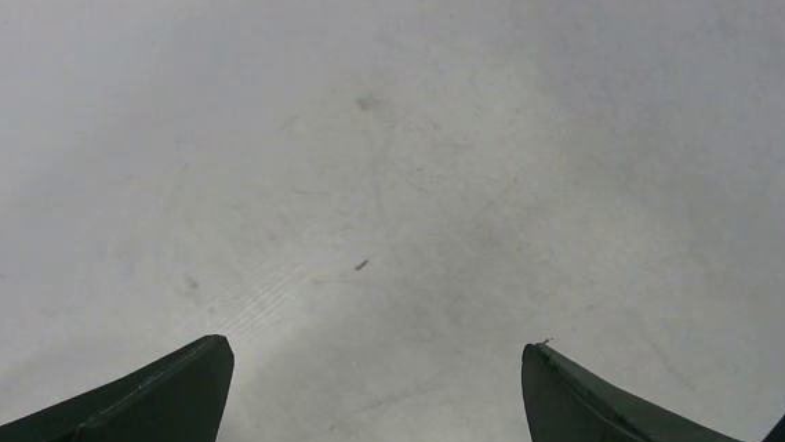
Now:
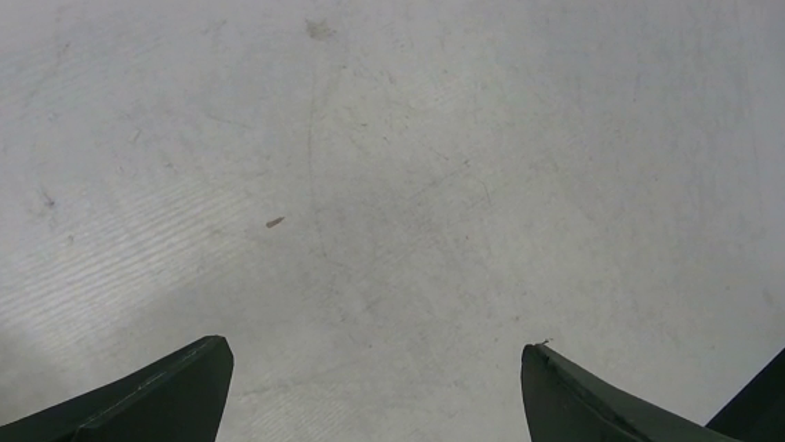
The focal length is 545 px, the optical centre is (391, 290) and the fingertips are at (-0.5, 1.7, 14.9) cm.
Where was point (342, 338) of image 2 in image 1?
[435, 351]
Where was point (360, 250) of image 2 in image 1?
[436, 274]
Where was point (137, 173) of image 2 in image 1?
[250, 249]
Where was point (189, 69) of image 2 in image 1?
[274, 160]
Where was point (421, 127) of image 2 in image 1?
[469, 159]
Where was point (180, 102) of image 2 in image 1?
[272, 187]
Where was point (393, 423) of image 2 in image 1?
[495, 418]
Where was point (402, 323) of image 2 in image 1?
[484, 329]
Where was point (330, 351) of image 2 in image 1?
[427, 363]
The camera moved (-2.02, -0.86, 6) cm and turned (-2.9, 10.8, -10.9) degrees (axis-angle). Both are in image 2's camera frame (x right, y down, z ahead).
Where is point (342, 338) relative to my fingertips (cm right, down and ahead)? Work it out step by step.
In image 1: (435, 351)
Lens distortion: small
Corrected for the turn = (435, 351) rotated by (2.9, -10.8, 10.9) degrees = (323, 321)
Disparity in x = 323 - 342 = -19 px
Pixels from centre = 323 - 391 = -68 px
Depth = (focal length * move right - pixels from centre * move ahead) / disparity = (545 * (-2.02) - (-68) * 6) / (-19) = (-1100.9 - (-408)) / (-19) = -692.9 / (-19) = 36.5 cm
Right of the camera = (x - centre x) * depth / focal length = (342 - 391) * 36.5 / 545 = -3.3 cm
Down from the camera = (y - centre y) * depth / focal length = (338 - 290) * 36.5 / 545 = 3.2 cm
Offset = (right, down, depth) - fingertips = (-3.3, 3.2, 36.5) - (-0.5, 1.7, 14.9) = (-2.8, 1.5, 21.6) cm
If I closed now, would that point be between the fingertips? no
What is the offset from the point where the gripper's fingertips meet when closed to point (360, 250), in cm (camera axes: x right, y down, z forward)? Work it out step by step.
In image 1: (436, 274)
Lens distortion: small
Corrected for the turn = (436, 274) rotated by (2.9, -10.8, 10.9) degrees = (338, 245)
Disparity in x = 338 - 360 = -22 px
Pixels from centre = 338 - 391 = -53 px
Depth = (focal length * move right - pixels from centre * move ahead) / disparity = (545 * (-2.02) - (-53) * 6) / (-22) = (-1100.9 - (-318)) / (-22) = -782.9 / (-22) = 35.6 cm
Right of the camera = (x - centre x) * depth / focal length = (360 - 391) * 35.6 / 545 = -2.0 cm
Down from the camera = (y - centre y) * depth / focal length = (250 - 290) * 35.6 / 545 = -2.6 cm
Offset = (right, down, depth) - fingertips = (-2.0, -2.6, 35.6) - (-0.5, 1.7, 14.9) = (-1.5, -4.3, 20.7) cm
If I closed now, would that point be between the fingertips? no
